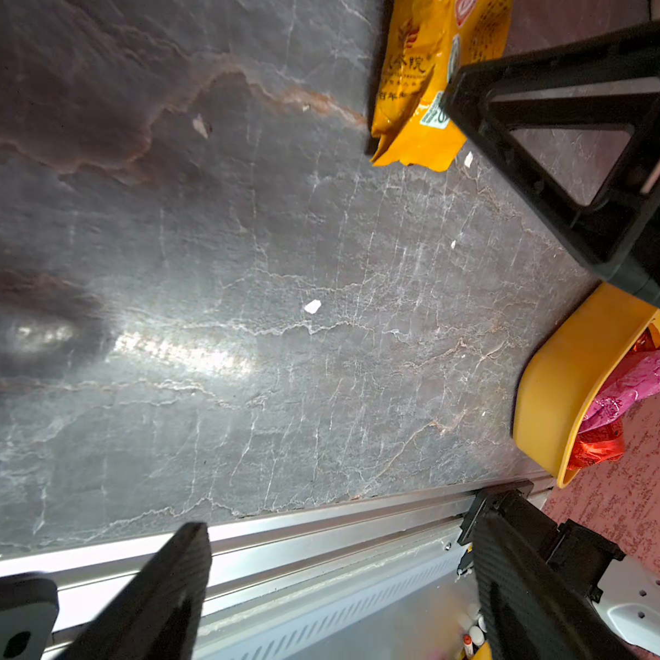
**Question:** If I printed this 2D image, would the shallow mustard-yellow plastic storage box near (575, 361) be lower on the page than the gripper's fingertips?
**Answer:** No.

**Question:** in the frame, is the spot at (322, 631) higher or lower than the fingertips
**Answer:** In the frame, the spot at (322, 631) appears lower than the fingertips.

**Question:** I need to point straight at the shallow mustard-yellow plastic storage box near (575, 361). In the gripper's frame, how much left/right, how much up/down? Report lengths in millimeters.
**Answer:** Shift 218 millimeters to the right and 94 millimeters down.

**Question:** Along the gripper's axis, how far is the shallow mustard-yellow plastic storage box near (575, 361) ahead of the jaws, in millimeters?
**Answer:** 232 millimeters ahead.

